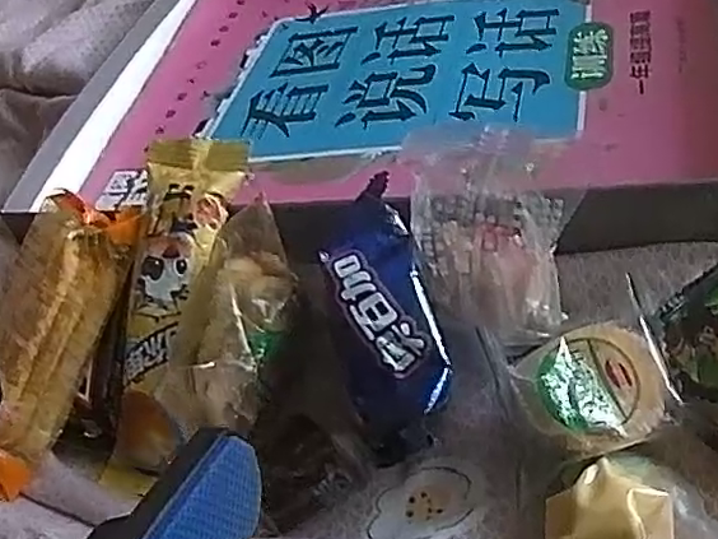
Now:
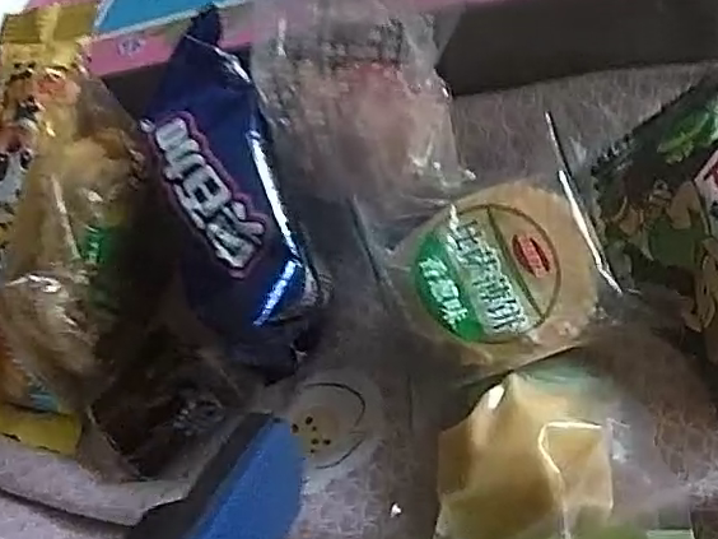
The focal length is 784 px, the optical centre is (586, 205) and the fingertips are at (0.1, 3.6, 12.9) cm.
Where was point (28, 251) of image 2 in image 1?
[193, 343]
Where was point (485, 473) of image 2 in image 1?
[588, 523]
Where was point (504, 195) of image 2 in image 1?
[599, 331]
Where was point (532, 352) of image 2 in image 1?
[618, 442]
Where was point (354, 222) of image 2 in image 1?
[481, 345]
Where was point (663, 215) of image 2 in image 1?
[709, 351]
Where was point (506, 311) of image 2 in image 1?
[601, 412]
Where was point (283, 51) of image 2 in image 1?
[438, 213]
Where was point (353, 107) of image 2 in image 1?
[491, 260]
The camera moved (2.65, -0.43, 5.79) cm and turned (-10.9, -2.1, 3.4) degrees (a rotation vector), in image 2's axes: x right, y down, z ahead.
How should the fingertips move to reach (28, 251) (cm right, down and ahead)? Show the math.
Match in image 1: (193, 343)
Lens distortion: too large to triangulate
Depth by eye ≈ 14.1 cm
Right of the camera ≈ -12.4 cm
Down from the camera ≈ 1.0 cm
Offset = (right, down, depth) − fingertips = (-12.4, 1.0, 14.1) − (0.1, 3.6, 12.9) = (-12.5, -2.6, 1.2) cm
Would closing now pinch that exact spot? no
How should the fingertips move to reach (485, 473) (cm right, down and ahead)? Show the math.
Match in image 1: (588, 523)
Lens distortion: large, but it has little effect on this depth
Corrected for the turn = (588, 523) rotated by (10.9, 2.1, -3.4) degrees = (629, 359)
Disparity in x = 629 − 485 = 144 px
Pixels from centre = 629 − 586 = 43 px
Depth = (focal length × move right − pixels from centre × move ahead) ÷ disparity = (784 × 2.65 − 43 × 5.79) ÷ 144 = (2077.6 − 248.97) ÷ 144 = 1828.63 ÷ 144 = 12.7 cm
Right of the camera ≈ -1.7 cm
Down from the camera ≈ 4.5 cm
Offset = (right, down, depth) − fingertips = (-1.7, 4.5, 12.7) − (0.1, 3.6, 12.9) = (-1.8, 0.9, -0.2) cm
Would closing now pinch that exact spot? yes
